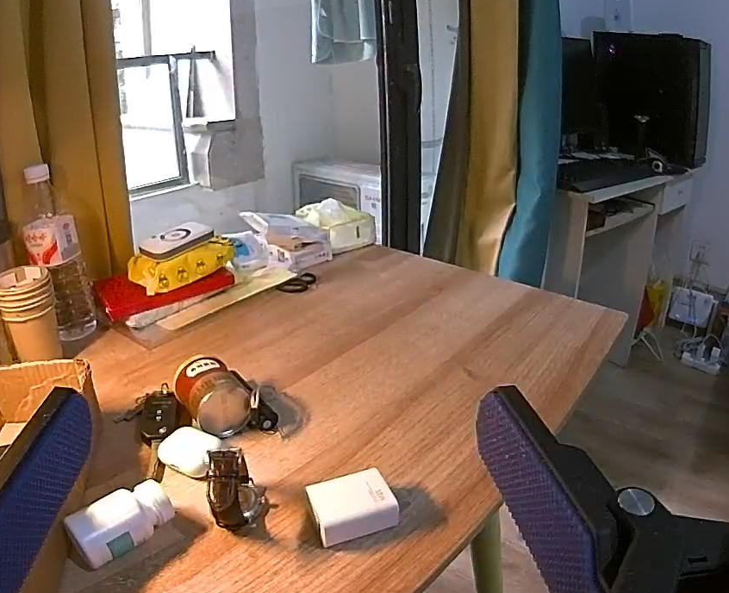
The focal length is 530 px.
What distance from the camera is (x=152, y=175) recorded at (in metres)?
0.85

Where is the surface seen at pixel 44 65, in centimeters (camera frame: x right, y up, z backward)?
(-38.6, 27.9, -51.9)

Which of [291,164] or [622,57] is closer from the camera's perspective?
[291,164]

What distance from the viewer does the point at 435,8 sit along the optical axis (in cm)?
122.1

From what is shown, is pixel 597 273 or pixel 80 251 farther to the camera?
pixel 597 273

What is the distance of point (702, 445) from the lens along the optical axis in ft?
4.81

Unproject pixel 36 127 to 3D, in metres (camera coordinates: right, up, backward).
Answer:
(-0.408, 0.209, -0.550)

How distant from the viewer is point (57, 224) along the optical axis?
55.9cm

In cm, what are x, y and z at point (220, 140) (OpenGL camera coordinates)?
(-27.1, 29.5, -95.3)

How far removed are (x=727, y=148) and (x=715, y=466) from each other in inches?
44.26

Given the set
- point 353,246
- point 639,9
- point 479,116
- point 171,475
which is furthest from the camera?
point 639,9

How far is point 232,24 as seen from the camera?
0.88 m

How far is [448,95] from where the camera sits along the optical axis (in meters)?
1.30

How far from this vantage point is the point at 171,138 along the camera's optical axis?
0.86m

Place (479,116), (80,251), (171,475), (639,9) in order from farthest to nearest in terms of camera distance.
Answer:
(639,9), (479,116), (80,251), (171,475)

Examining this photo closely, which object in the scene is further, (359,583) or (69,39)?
(69,39)

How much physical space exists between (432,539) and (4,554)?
0.35m

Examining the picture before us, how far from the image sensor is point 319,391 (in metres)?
0.54

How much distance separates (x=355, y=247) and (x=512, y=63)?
62.3cm

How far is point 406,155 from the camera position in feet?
4.38

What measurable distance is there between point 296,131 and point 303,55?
0.555 ft

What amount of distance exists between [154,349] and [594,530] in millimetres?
602

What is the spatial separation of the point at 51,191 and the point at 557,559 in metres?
0.67
